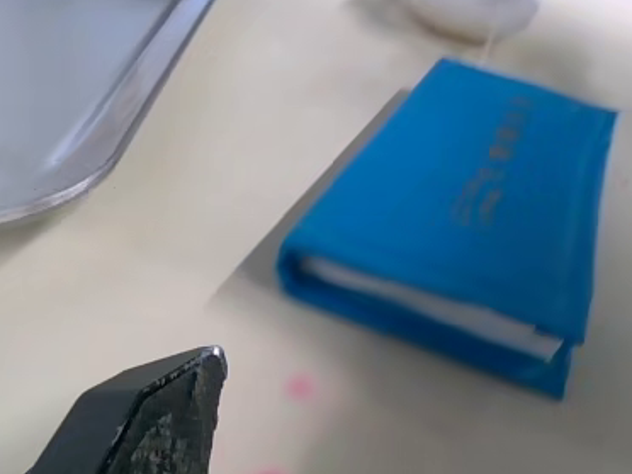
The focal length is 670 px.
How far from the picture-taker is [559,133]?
0.848 ft

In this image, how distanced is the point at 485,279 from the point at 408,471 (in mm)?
56

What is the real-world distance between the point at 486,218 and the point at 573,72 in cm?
22.9

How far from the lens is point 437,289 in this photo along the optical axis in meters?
0.170

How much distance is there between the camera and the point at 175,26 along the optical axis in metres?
0.285

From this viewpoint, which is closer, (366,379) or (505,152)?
(366,379)

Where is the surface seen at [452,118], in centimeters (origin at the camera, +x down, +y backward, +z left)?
(-4.5, -25.5, -5.3)

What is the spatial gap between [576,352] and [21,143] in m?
0.188

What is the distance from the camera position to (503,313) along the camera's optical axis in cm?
16.5

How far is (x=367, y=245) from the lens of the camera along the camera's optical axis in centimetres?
18.1

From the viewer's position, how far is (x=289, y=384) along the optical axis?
0.164 meters

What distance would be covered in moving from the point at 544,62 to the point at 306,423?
12.24 inches

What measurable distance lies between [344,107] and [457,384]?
154 mm

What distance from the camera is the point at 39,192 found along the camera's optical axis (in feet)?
0.621

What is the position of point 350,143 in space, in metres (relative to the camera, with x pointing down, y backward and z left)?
(-0.036, -0.267, -0.015)

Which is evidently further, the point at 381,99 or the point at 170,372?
the point at 381,99

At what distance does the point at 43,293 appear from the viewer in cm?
17.6

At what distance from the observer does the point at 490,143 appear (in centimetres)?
24.3

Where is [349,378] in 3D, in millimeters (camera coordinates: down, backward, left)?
(36, -168, -9)

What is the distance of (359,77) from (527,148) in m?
0.105

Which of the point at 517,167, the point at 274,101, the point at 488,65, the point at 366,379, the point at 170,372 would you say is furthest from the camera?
the point at 488,65

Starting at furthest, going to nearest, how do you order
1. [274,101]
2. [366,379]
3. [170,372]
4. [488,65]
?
1. [488,65]
2. [274,101]
3. [366,379]
4. [170,372]

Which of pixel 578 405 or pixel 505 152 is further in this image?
pixel 505 152
